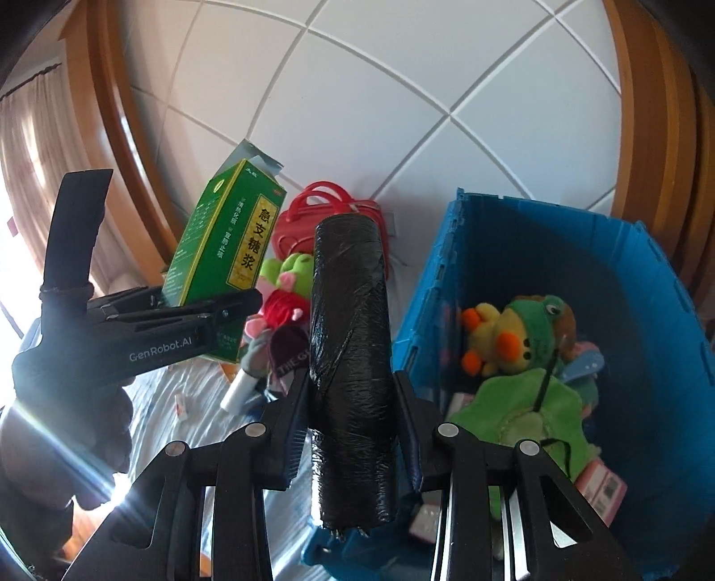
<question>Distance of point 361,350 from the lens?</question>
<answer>Around 11.1 cm</answer>
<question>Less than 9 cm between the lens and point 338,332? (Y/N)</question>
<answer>N</answer>
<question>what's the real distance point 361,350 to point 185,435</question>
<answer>Around 60.7 cm</answer>
